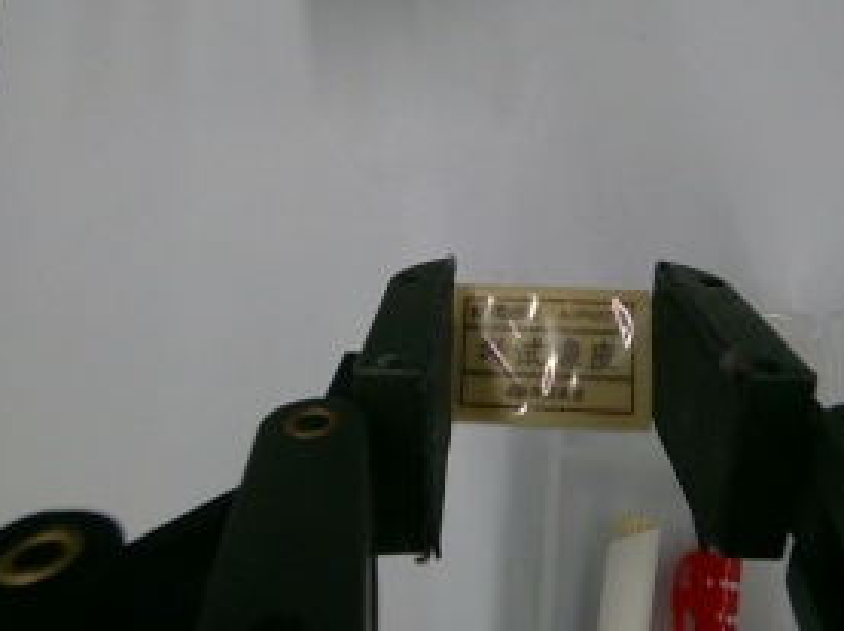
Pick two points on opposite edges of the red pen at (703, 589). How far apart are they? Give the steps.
True size ≈ 1.7 cm
Opposite edges: (671, 589), (738, 589)
Apparent size = 738 - 671 = 67 px
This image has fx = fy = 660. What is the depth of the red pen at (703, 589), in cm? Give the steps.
Depth = focal length * true size / apparent size = 660 * 1.7 / 67 = 16.7 cm
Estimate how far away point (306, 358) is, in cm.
19.5
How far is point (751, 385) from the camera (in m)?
0.07
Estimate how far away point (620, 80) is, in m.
0.23
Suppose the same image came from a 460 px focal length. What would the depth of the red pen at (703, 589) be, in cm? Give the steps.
Depth = focal length * true size / apparent size = 460 * 1.7 / 67 = 11.7 cm
